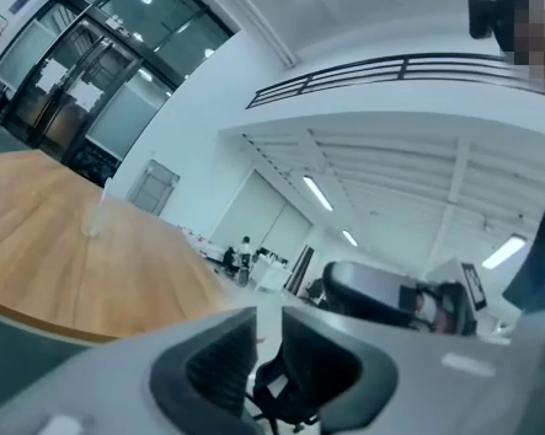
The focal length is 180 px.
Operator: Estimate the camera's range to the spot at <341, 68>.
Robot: 2.01m.
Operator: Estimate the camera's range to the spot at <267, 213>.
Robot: 4.81m.
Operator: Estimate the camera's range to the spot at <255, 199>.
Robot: 4.41m.
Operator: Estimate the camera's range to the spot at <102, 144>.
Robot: 2.25m.
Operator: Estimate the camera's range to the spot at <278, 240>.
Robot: 5.37m.
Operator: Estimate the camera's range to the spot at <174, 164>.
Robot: 2.88m.
